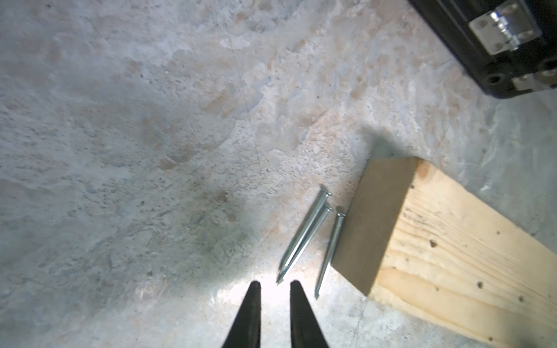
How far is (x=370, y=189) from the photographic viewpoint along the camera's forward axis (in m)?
0.132

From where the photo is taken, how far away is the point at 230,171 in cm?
11.8

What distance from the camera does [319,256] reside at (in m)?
0.137

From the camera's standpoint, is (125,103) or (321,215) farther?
(321,215)

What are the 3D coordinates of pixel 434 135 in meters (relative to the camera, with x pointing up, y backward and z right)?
(0.033, -0.164, 0.134)

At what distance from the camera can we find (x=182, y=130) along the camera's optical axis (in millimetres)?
110

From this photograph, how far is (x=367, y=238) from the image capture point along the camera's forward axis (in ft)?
0.387

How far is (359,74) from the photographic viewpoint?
141 millimetres

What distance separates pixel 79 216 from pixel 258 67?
0.405ft

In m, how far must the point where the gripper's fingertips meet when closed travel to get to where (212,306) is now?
0.050

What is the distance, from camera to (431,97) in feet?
0.529

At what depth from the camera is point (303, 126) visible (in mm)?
131

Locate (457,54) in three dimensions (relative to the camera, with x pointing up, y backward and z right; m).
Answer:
(0.096, -0.162, 0.152)

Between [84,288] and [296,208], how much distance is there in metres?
0.122

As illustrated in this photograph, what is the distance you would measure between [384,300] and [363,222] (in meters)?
0.040

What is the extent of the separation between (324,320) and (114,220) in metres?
0.146

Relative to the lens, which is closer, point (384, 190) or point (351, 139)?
point (384, 190)

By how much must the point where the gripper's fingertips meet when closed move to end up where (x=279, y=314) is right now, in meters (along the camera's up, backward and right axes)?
(-0.035, -0.035, 0.003)

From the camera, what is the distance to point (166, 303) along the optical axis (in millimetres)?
111

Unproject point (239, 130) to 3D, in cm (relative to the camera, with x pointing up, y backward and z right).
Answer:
(2.7, -11.9, -2.2)

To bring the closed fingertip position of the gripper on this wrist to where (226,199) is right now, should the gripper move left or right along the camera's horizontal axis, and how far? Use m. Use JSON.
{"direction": "left", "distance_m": 0.030}

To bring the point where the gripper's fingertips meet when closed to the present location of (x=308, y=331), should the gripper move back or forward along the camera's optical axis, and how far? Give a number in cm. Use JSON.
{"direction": "back", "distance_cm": 3.1}

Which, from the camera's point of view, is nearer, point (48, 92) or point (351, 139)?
point (48, 92)

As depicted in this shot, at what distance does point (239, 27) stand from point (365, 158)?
0.385 feet

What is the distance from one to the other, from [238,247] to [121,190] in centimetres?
7.0
